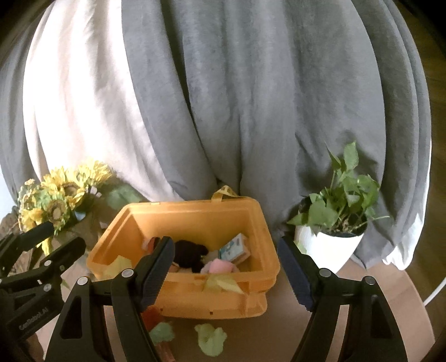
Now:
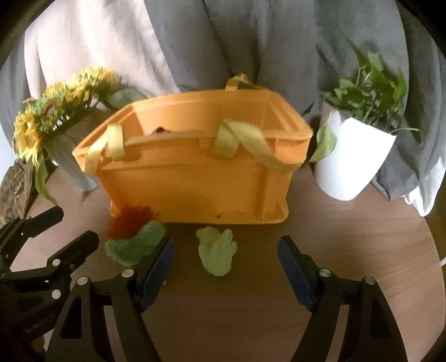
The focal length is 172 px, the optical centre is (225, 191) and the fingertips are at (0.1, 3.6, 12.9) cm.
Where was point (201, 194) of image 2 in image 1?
[197, 298]
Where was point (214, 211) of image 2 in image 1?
[208, 309]
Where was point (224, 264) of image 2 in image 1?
[217, 349]
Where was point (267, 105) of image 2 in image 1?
[248, 214]
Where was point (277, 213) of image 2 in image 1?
[257, 309]
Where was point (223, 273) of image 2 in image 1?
[217, 353]
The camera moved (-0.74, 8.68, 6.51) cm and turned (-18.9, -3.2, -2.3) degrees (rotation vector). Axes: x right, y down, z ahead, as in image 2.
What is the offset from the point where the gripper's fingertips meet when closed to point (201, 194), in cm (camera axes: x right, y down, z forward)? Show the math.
Same point in image 1: (197, 298)
Lens distortion: too large to triangulate
Depth ≈ 21.0 cm
Right of the camera = (x - centre x) * depth / focal length = (201 - 225) * 21.0 / 172 = -2.9 cm
Down from the camera = (y - centre y) * depth / focal length = (194 - 191) * 21.0 / 172 = 0.4 cm
From the fingertips = (right, down, depth) - fingertips = (-2.9, 0.4, 21.0) - (0.1, 3.6, 12.9) = (-3.0, -3.2, 8.1) cm
Would the fingertips close on that exact spot? no
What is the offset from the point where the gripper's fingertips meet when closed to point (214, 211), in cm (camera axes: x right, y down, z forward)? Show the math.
Same point in image 1: (208, 309)
Lens distortion: too large to triangulate
Depth ≈ 23.5 cm
Right of the camera = (x - centre x) * depth / focal length = (214 - 225) * 23.5 / 172 = -1.5 cm
Down from the camera = (y - centre y) * depth / focal length = (211 - 191) * 23.5 / 172 = 2.7 cm
From the fingertips = (right, down, depth) - fingertips = (-1.5, 2.7, 23.5) - (0.1, 3.6, 12.9) = (-1.6, -0.9, 10.6) cm
Would the fingertips close on that exact spot? no
